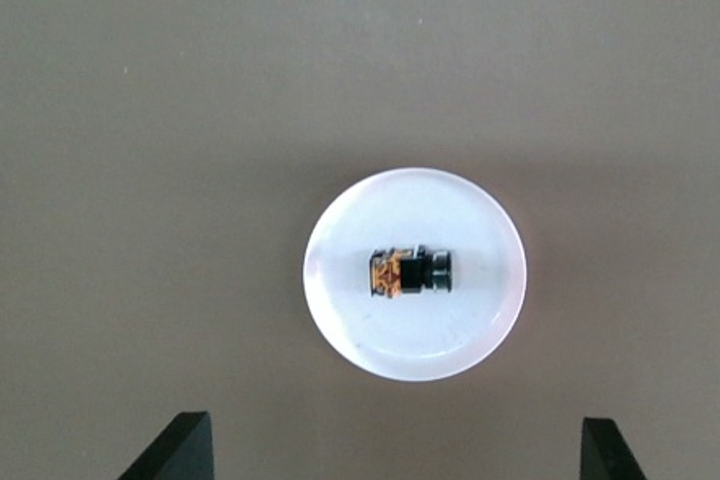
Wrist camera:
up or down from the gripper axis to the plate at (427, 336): down
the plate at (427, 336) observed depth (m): 0.545
